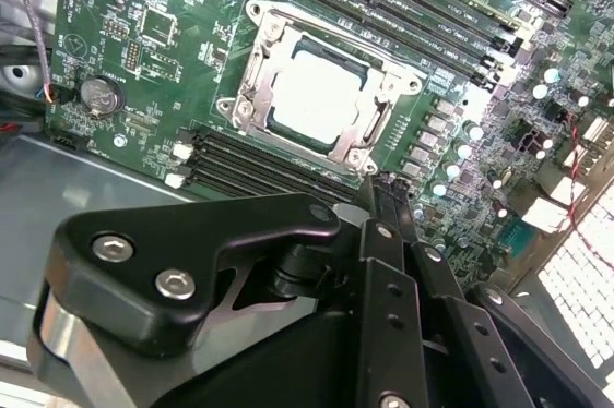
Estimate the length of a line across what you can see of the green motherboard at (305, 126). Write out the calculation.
Physical size: about 31.0 cm
Endpoints: (48, 126), (566, 126)
Size in pixels = 566 - 48 = 518 px
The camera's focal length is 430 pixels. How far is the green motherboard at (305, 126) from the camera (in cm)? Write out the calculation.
Depth = focal length * physical size / size in pixels = 430 * 31.0 / 518 = 25.7 cm
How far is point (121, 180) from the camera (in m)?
0.263
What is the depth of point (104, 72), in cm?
24.2
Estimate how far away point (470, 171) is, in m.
0.271
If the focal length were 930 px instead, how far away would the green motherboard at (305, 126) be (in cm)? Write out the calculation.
Depth = focal length * physical size / size in pixels = 930 * 31.0 / 518 = 55.7 cm
